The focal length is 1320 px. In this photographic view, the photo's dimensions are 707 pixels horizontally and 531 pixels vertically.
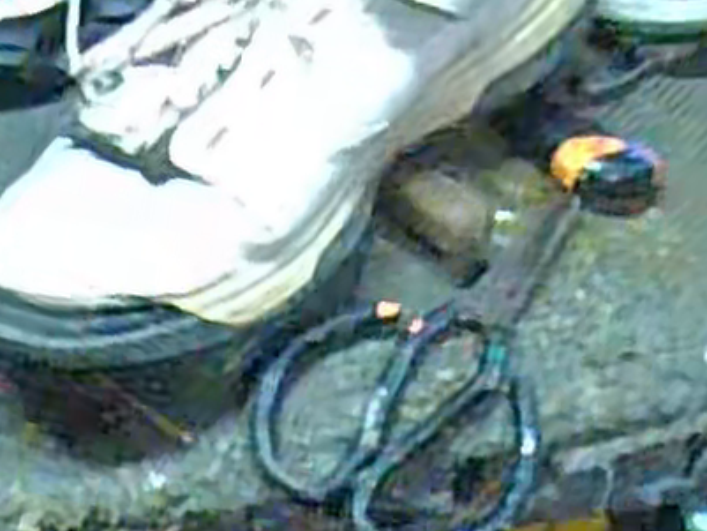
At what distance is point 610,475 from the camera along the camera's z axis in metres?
0.51

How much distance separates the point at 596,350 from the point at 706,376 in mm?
42

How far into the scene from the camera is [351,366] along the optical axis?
493 mm

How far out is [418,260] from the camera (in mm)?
520

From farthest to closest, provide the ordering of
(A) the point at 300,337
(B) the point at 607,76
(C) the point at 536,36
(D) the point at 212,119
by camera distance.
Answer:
(B) the point at 607,76 > (C) the point at 536,36 > (A) the point at 300,337 > (D) the point at 212,119

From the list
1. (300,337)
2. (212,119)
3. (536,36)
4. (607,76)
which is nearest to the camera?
(212,119)

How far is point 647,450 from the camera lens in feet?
1.68

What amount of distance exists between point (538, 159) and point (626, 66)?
84 millimetres

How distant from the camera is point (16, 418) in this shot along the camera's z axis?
48.8cm

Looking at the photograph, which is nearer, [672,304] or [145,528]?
[145,528]

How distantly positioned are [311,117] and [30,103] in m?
0.19

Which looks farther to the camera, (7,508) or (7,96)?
(7,96)

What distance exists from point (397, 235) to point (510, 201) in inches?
2.43

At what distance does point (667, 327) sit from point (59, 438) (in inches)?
9.42

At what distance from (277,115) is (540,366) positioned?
0.467 feet

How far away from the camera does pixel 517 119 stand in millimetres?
575

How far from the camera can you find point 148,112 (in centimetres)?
45.4

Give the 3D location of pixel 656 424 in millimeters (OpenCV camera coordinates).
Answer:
(114, 60, 509)

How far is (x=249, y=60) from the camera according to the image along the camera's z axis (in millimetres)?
454

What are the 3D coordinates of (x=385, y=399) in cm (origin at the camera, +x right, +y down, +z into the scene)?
(1.1, 4.9, 48.8)

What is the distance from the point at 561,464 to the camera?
1.650ft

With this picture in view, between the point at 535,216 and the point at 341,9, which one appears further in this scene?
the point at 535,216

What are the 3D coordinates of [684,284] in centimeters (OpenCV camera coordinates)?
(13.4, 0.8, 54.6)
